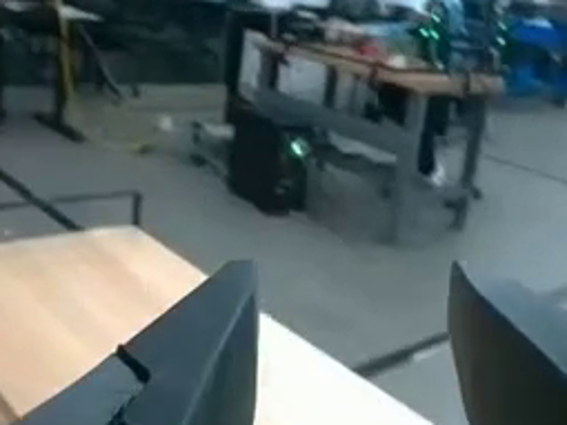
The estimated depth of the surface at column 514, row 163 from the camera is 4.83 m.
The depth of the surface at column 343, row 408 is 0.44 m.
The surface at column 83, row 288 and the surface at column 432, row 152 are 3.10 m apart.
The surface at column 432, row 152 appears at a camera distance of 3.50 m.
In camera coordinates, the surface at column 199, row 370 has a depth of 0.07 m.
The camera sees the surface at column 83, row 288 at a depth of 0.54 m.
From the viewpoint of this photo, the surface at column 485, row 70 is 3.42 m away.
From the lens, the surface at column 359, row 190 is about 3.72 m away.
